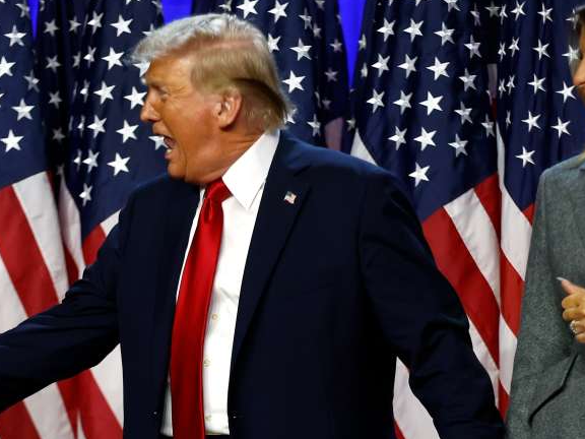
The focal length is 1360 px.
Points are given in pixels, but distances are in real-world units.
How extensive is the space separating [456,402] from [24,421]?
2216 millimetres

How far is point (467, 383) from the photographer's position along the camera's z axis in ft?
8.12

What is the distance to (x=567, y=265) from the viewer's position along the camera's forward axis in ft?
8.53

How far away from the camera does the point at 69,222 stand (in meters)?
4.54

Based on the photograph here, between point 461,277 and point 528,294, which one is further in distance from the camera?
point 461,277

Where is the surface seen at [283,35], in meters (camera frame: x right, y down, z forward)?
(-0.03, -0.58, 4.30)

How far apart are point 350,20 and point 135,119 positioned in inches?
41.1

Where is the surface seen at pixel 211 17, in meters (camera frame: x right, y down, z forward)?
(-0.17, -0.42, 2.86)

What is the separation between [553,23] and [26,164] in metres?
1.72

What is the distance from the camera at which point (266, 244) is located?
101 inches

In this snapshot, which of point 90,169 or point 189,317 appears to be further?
point 90,169

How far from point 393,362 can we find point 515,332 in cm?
159

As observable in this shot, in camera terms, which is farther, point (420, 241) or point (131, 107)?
point (131, 107)

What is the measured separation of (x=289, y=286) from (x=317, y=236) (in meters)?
0.11

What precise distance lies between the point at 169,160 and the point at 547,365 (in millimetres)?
838

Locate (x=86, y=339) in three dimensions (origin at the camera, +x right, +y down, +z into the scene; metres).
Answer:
(-0.43, 0.25, 2.84)

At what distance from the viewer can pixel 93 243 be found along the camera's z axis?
4282 mm

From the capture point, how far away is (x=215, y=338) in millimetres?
2569

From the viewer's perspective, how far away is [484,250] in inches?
168

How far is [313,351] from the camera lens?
2499 mm

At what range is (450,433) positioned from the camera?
8.15ft
